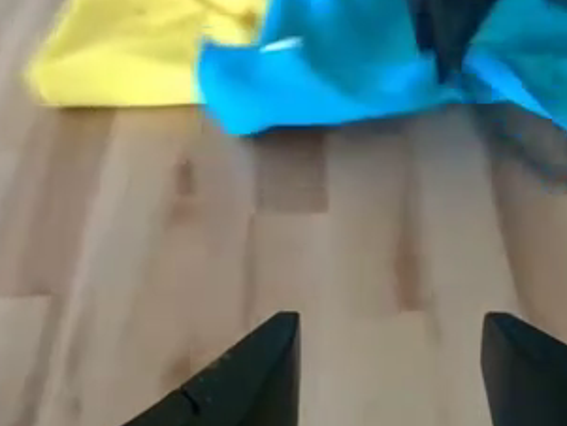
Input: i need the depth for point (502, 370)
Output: 9.1 centimeters
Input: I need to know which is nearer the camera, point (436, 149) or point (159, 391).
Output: point (159, 391)
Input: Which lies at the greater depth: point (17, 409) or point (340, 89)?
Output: point (340, 89)
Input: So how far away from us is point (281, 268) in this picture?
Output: 30.4 centimeters
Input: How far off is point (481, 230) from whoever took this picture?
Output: 30.1 centimeters
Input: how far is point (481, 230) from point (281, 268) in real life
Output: 10.2 centimeters
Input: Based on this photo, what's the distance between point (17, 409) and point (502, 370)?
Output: 24.6 centimeters
